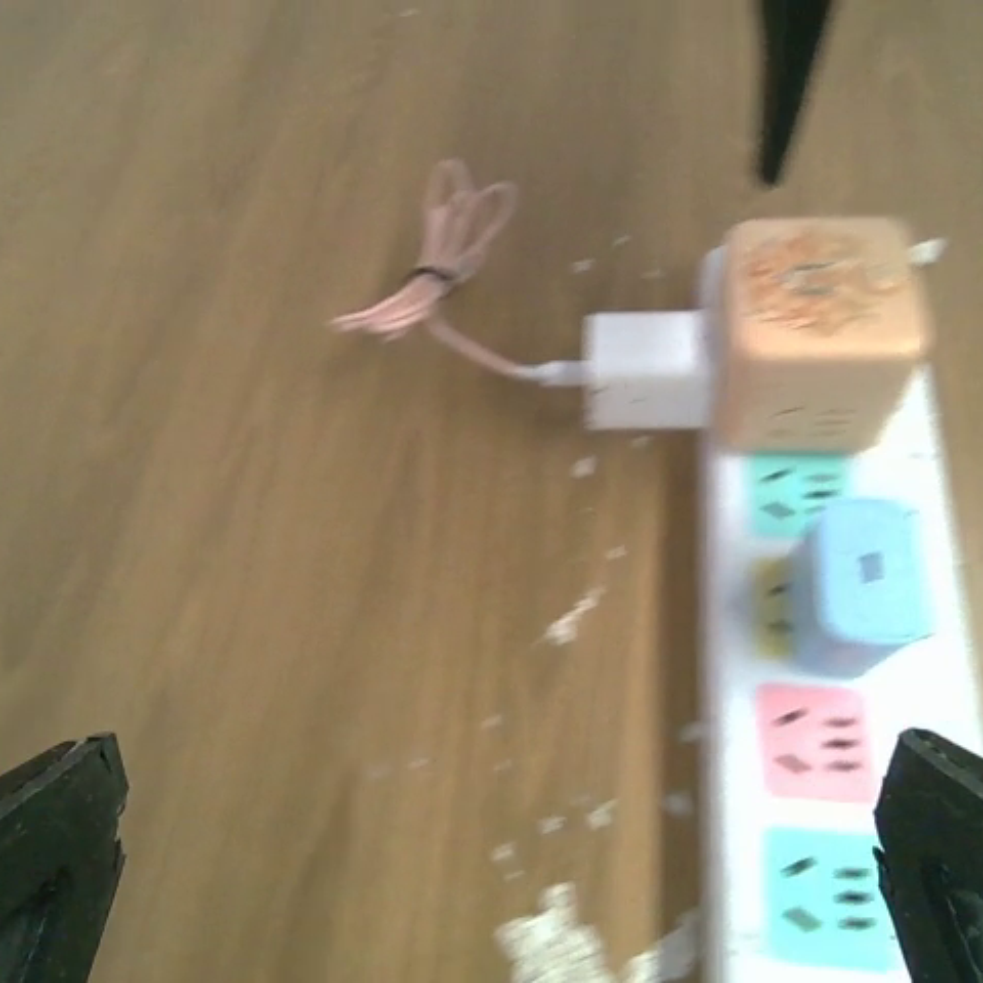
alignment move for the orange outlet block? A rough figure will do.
Right 99 mm; up 19 mm.
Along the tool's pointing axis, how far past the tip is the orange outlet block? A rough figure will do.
165 mm.
